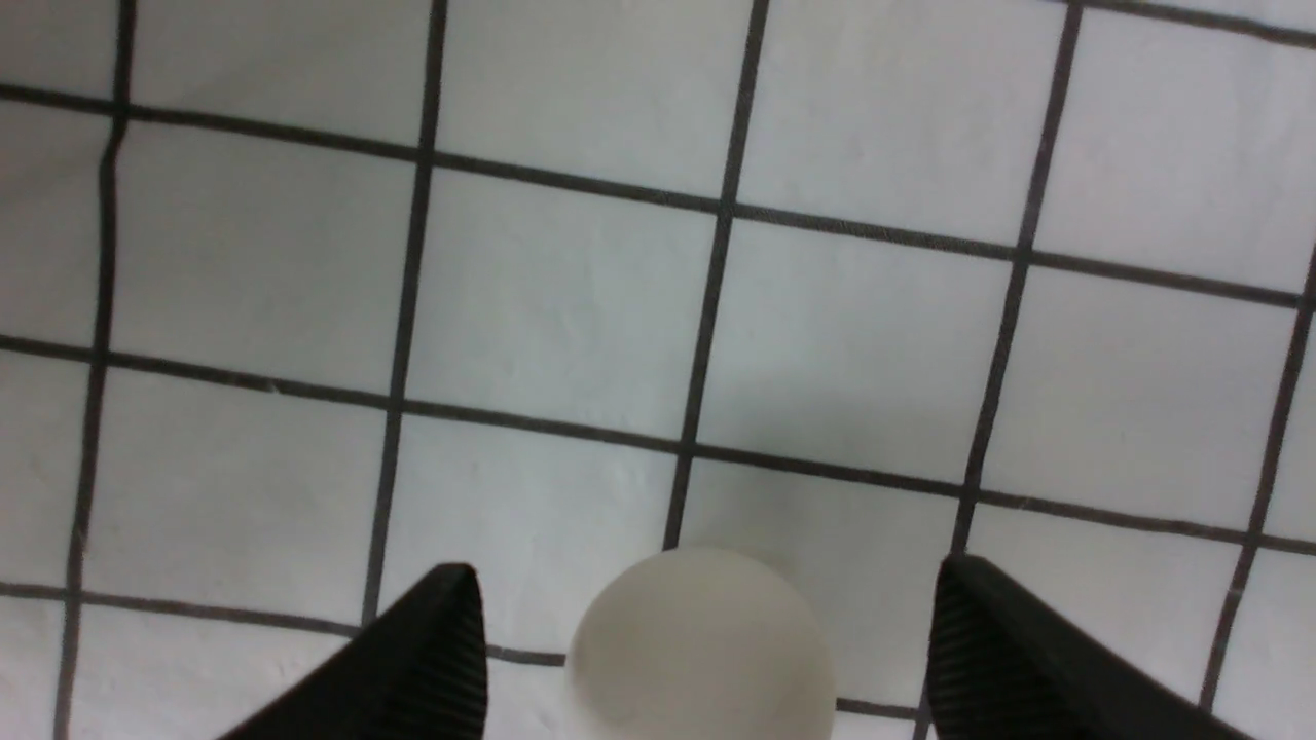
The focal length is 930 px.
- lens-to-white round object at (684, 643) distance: 0.166 m
